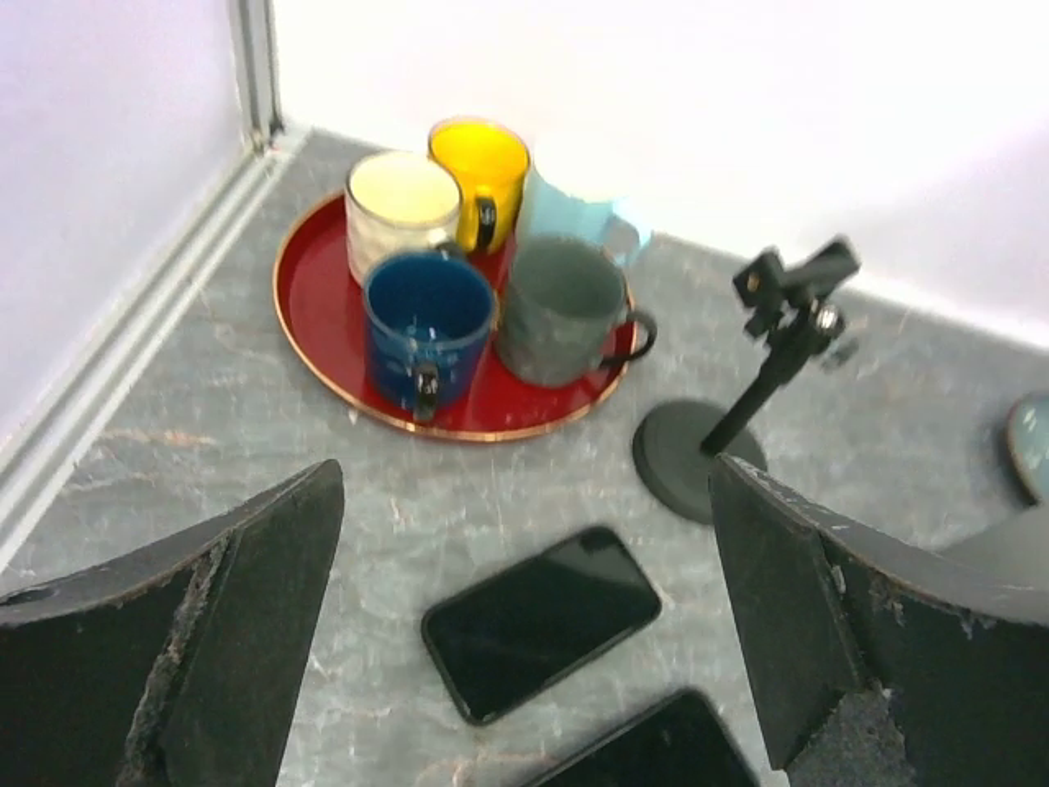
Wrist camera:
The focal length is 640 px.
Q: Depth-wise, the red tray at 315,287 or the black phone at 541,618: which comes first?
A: It looks like the black phone is nearer.
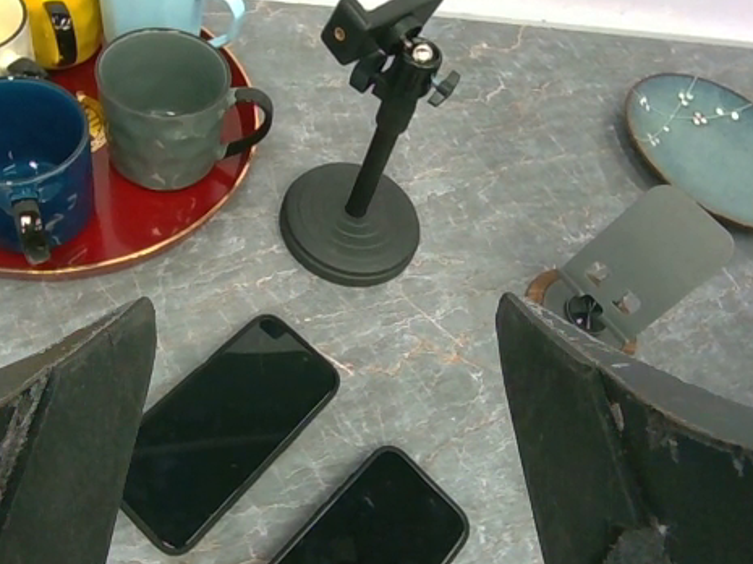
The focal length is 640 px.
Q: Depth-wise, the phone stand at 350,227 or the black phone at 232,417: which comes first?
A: It looks like the black phone is nearer.
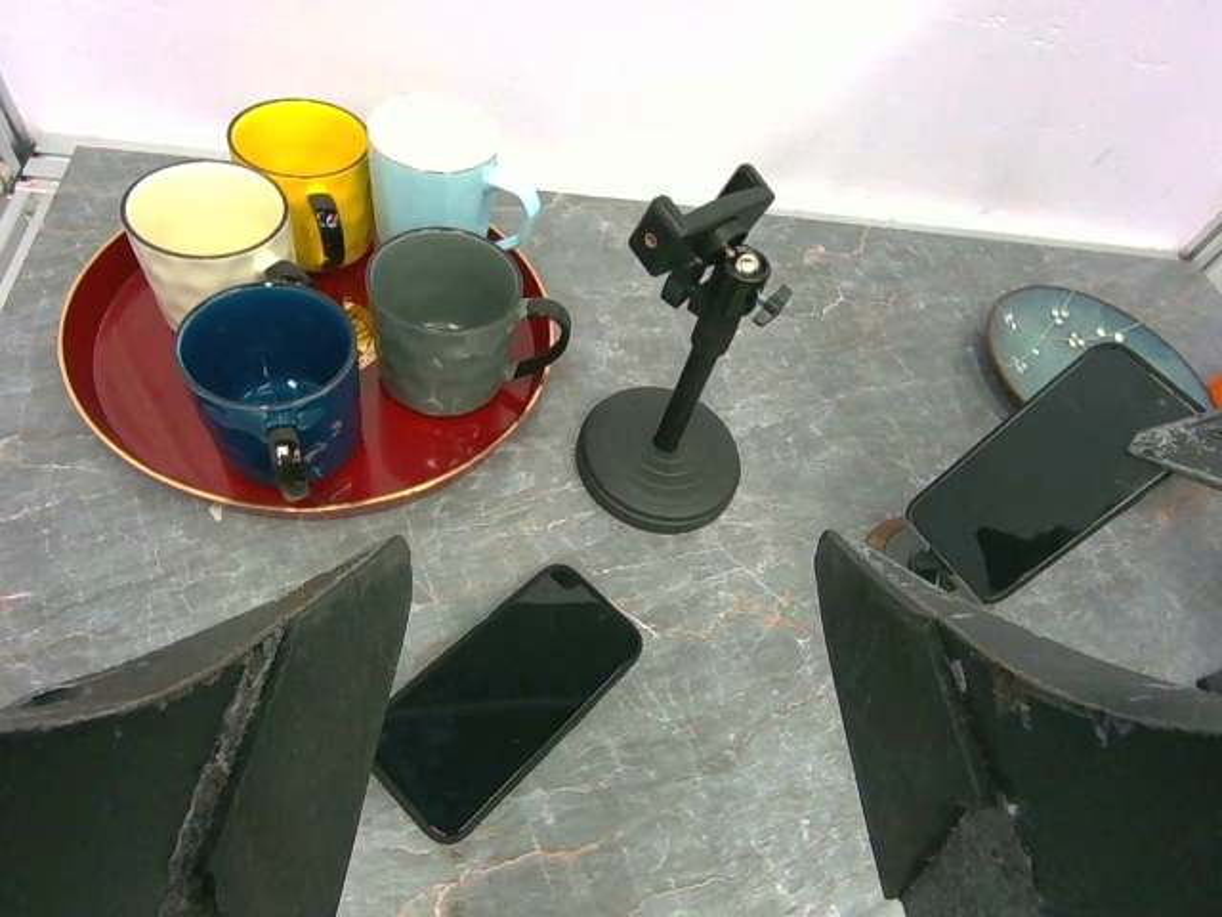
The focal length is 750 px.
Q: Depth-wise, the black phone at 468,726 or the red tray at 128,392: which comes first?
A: It looks like the black phone is nearer.
